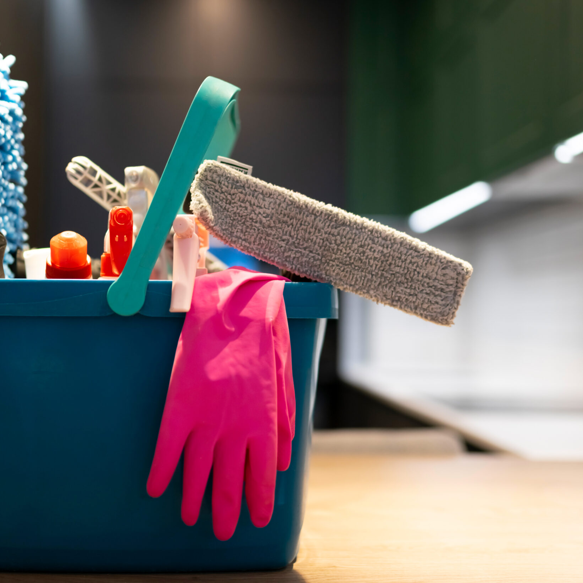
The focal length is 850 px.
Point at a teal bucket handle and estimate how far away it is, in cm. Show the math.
Position in the image: (175, 184)
Opposite edges: (115, 311), (228, 83)
Size in pixels = √((228 - 115)² + (311 - 83)²) = 254 px
Actual size ≈ 20.3 cm
Distance = focal length × actual size / size in pixels = 850 × 20.3 / 254 = 67.9 cm
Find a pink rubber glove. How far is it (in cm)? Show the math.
Position in the image: (228, 398)
Opposite edges: (217, 537), (244, 270)
Size in pixels = √((244 - 217)² + (537 - 270)²) = 268 px
Actual size ≈ 21.3 cm
Distance = focal length × actual size / size in pixels = 850 × 21.3 / 268 = 67.6 cm
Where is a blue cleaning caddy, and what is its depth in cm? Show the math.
Position in the image: (100, 405)
Opposite edges: (42, 568), (216, 82)
Size in pixels = √((216 - 42)² + (568 - 82)²) = 516 px
Actual size ≈ 42.8 cm
Distance = focal length × actual size / size in pixels = 850 × 42.8 / 516 = 70.5 cm
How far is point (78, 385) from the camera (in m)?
0.695
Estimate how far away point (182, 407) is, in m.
0.668
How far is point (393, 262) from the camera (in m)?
0.697
